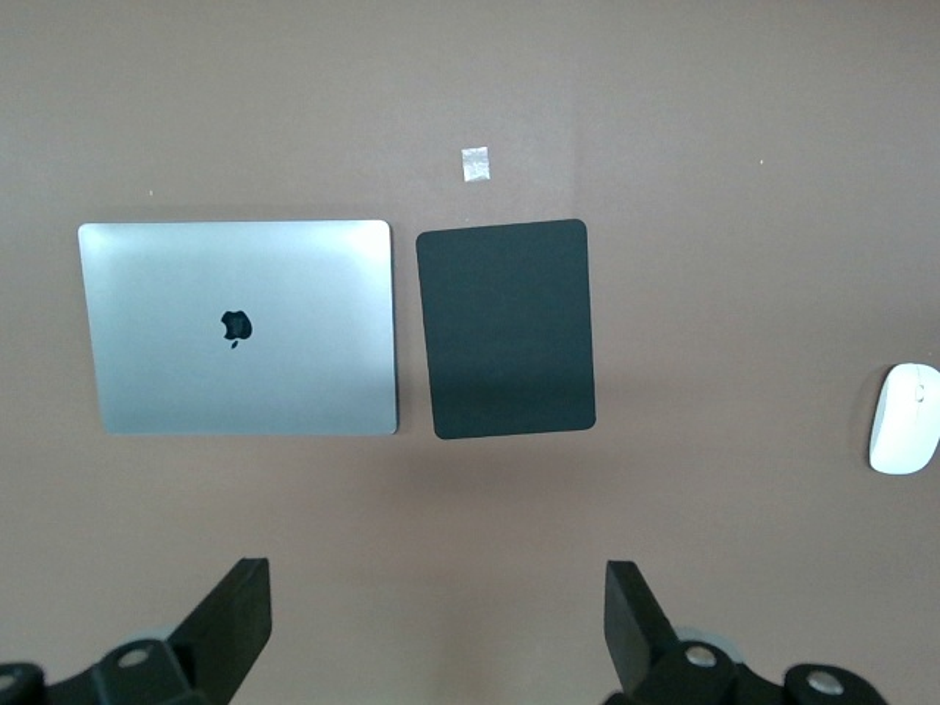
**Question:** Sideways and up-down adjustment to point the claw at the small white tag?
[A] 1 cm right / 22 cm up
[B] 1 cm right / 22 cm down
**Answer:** A

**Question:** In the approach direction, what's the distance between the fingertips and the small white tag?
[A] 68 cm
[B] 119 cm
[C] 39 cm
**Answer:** C

